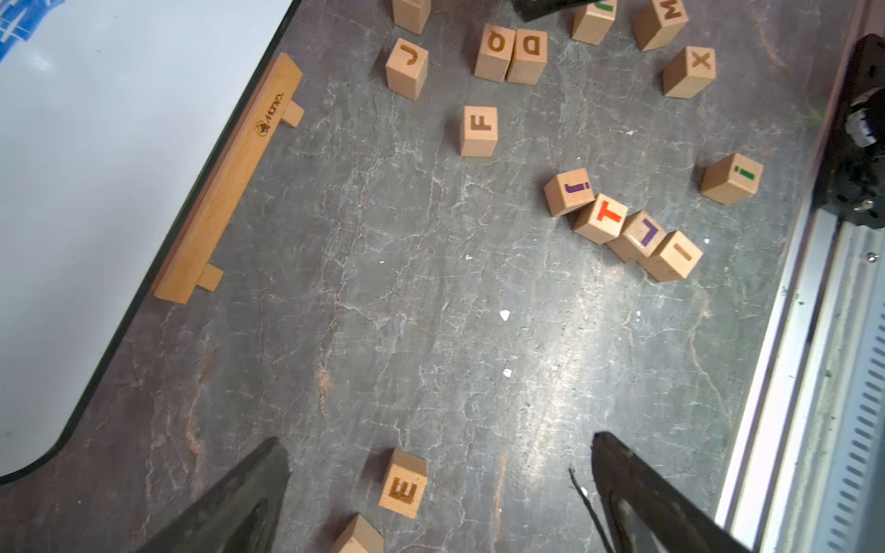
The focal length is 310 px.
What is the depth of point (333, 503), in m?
0.257
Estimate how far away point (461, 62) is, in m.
0.312
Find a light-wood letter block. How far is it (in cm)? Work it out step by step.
Location: (407, 469)
Edge pixels: (385, 477), (424, 489)
Size in pixels = √((424 - 385)² + (489 - 477)²) = 41 px
Physical size ≈ 3.1 cm
Distance = focal length · physical size / size in pixels = 310 · 3.1 / 41 = 23.4 cm
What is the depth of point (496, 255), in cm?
29.1
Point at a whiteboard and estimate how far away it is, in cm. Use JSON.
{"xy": [124, 79], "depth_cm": 18.1}
